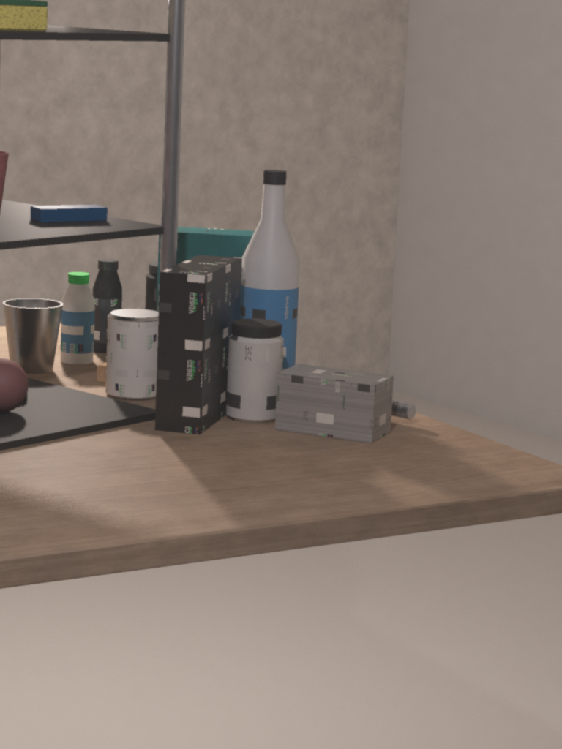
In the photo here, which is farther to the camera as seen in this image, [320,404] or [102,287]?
[102,287]

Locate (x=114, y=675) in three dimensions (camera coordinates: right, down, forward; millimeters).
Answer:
(-328, 593, 3755)

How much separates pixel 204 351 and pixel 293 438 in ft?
0.499

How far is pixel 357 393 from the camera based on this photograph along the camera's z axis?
7.555 ft

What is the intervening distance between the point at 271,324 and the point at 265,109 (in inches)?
146.48

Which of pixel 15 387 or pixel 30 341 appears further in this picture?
pixel 30 341

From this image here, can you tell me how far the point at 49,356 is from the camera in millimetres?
2625

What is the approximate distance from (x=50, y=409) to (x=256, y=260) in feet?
1.099

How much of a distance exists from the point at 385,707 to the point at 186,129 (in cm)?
264.8

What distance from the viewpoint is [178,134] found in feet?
7.590

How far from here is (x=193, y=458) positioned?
2.194 metres

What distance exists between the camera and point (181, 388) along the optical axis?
230.6 centimetres

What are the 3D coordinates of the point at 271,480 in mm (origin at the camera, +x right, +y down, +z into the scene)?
(-11, 118, 2113)

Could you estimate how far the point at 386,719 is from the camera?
3.593 metres

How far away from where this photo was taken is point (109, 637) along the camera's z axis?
3.970m

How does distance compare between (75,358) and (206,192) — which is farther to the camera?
(206,192)

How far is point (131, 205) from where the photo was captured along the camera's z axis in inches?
227.55
